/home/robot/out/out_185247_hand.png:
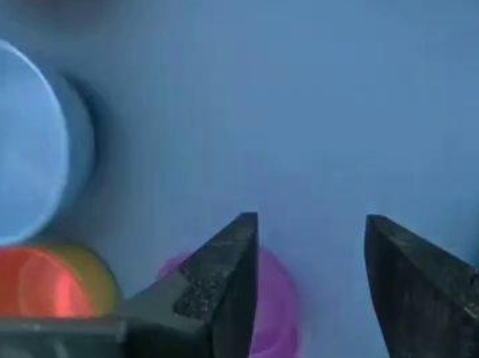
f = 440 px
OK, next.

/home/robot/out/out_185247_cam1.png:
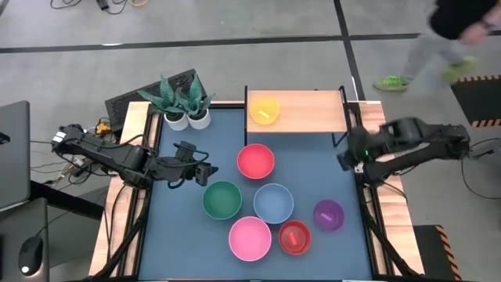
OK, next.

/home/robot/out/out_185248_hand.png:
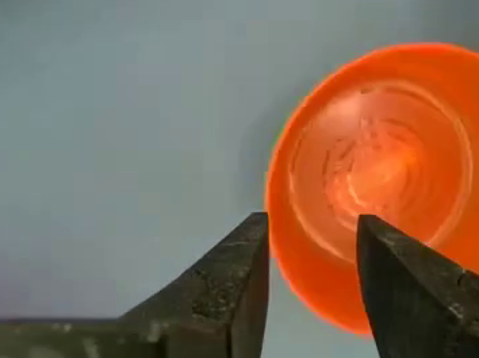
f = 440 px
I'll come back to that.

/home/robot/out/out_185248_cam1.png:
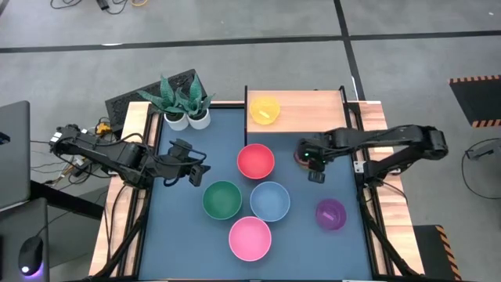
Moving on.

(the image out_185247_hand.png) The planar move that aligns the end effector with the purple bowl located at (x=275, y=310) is 0.007m left and 0.152m down.
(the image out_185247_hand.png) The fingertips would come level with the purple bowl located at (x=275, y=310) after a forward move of 0.152m.
